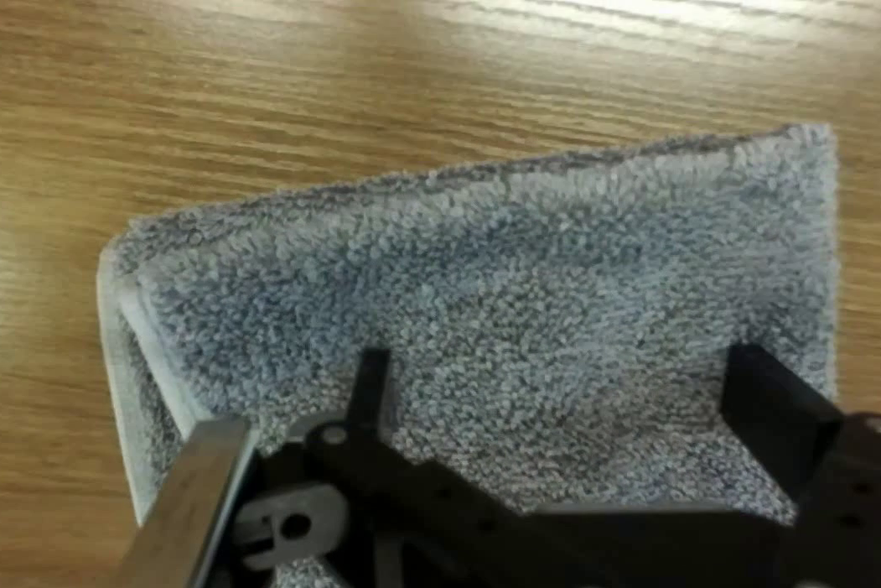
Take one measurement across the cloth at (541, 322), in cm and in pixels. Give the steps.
True span ≈ 19.2 cm
Edges: (101, 322), (834, 322)
Apparent span = 834 - 101 = 733 px
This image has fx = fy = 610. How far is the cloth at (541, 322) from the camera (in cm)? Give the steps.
Distance from the camera = focal length * true span / apparent span = 610 * 19.2 / 733 = 16.0 cm
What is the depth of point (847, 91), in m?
0.172
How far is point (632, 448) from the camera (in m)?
0.171
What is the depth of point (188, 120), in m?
0.170
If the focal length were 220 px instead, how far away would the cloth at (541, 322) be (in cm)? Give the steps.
Distance from the camera = focal length * true span / apparent span = 220 * 19.2 / 733 = 5.8 cm
